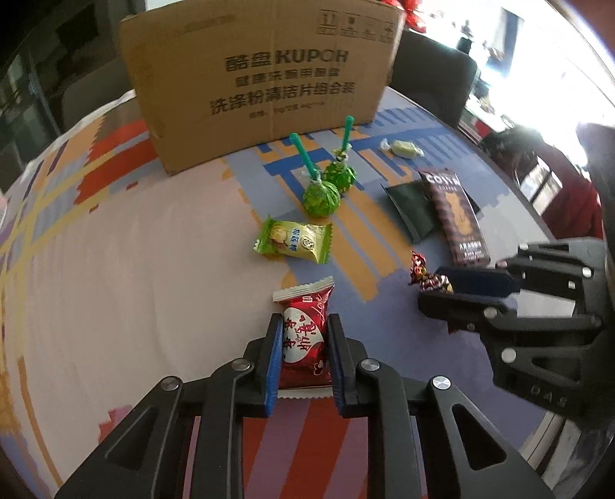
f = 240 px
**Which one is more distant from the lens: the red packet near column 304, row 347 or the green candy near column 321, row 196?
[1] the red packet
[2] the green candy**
[2]

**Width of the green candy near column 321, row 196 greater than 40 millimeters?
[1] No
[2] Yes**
[1]

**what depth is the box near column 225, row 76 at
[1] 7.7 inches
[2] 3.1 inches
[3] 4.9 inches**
[3]

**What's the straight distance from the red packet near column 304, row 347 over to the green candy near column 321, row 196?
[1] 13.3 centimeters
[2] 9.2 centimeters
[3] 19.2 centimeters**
[2]

